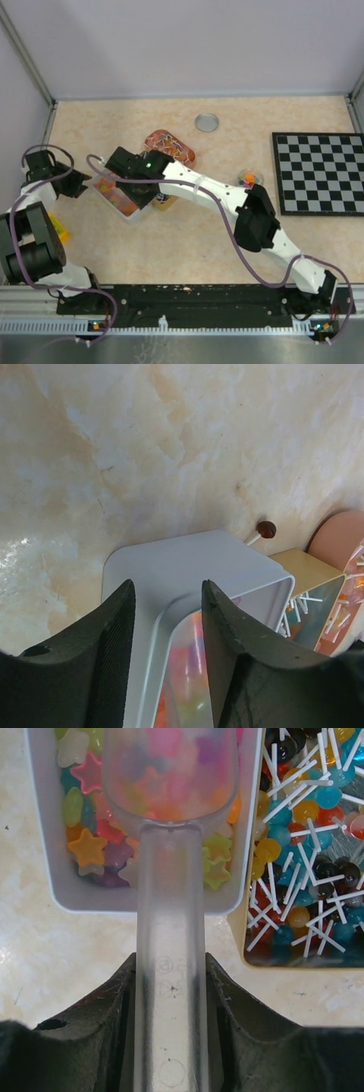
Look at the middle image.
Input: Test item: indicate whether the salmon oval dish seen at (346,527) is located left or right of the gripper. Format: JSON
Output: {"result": "right"}
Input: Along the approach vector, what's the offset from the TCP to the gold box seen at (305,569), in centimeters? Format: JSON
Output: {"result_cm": 8.5}
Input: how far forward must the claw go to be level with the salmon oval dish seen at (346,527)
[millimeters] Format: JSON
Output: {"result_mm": 130}
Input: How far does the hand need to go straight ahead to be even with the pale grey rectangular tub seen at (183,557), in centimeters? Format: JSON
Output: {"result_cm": 3.6}
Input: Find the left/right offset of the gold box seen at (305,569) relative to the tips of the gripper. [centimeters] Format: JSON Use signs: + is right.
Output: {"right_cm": 11.8}
